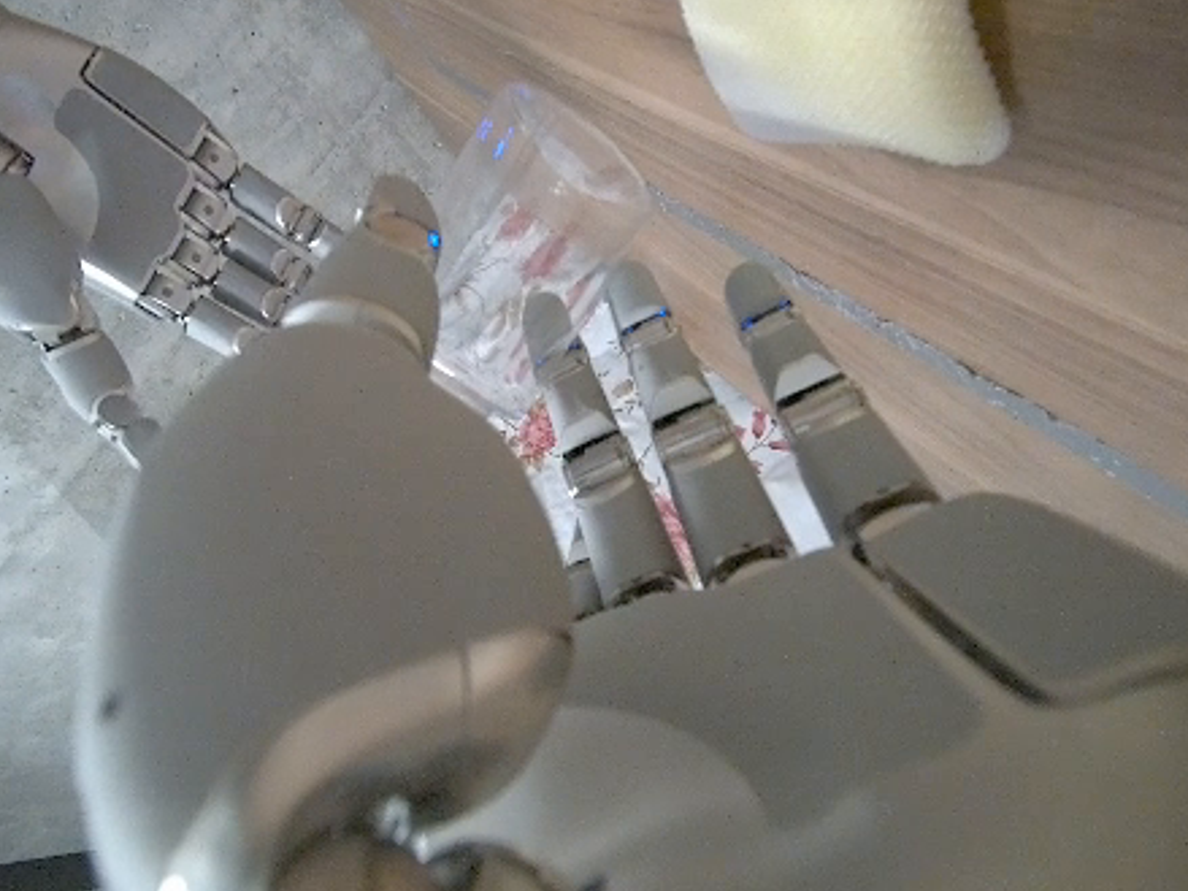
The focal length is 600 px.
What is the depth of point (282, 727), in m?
0.041
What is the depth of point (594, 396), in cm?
14.0
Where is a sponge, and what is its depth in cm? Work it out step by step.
Location: (834, 31)
Opposite edges: (702, 56), (983, 56)
Apparent size = 983 - 702 = 281 px
Actual size ≈ 6.8 cm
Depth = focal length · actual size / apparent size = 600 · 6.8 / 281 = 14.5 cm
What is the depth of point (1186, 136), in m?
0.120
